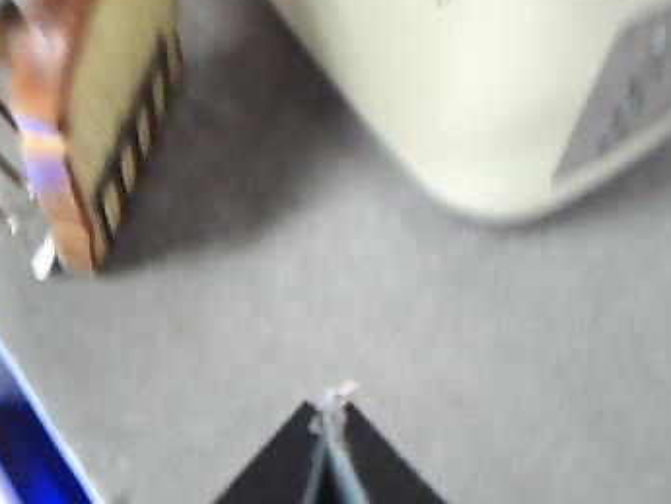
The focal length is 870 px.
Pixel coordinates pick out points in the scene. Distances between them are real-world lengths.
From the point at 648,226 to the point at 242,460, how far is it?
20.8 centimetres

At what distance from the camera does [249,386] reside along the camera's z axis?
37.3cm

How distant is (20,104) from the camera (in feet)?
0.938

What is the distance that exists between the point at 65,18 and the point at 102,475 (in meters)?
0.184

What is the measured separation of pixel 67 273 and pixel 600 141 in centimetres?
23.5

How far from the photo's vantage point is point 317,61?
0.414 meters

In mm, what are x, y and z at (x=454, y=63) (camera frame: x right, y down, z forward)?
(40, -64, 297)

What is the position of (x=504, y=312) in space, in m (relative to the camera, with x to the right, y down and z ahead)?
(0.074, 0.026, 0.383)

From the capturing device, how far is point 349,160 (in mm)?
413

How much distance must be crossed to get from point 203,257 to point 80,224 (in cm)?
6.5

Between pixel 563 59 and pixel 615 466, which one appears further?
pixel 615 466

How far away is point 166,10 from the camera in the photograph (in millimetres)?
367

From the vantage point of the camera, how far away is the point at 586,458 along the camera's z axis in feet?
1.178

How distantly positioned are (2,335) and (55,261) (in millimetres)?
39

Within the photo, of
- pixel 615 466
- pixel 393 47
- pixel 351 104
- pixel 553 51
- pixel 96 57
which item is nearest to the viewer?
pixel 553 51

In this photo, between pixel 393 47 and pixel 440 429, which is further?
pixel 440 429

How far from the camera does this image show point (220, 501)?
0.096 metres

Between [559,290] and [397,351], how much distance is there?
0.077 meters

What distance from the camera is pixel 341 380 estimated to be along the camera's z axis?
37.3 centimetres

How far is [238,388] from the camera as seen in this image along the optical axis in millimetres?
373

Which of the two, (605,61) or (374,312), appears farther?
(374,312)

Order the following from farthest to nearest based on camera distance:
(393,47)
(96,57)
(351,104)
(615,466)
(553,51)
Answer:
(351,104) → (615,466) → (393,47) → (96,57) → (553,51)

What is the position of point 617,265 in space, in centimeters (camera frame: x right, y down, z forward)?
(12.6, 0.6, 39.0)
